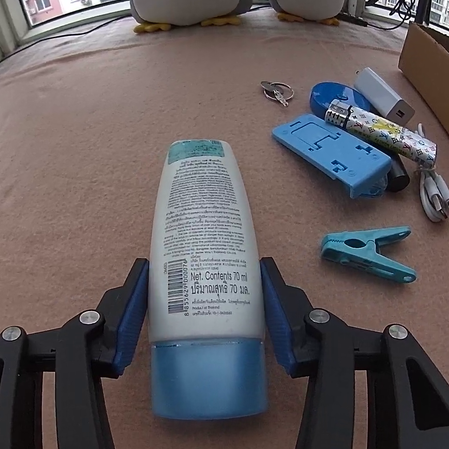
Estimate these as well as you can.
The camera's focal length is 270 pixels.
gripper opening for the white lotion bottle: 4 centimeters
depth of the patterned lighter: 14 centimeters
farther object (the teal clothespin | the white power bank): the white power bank
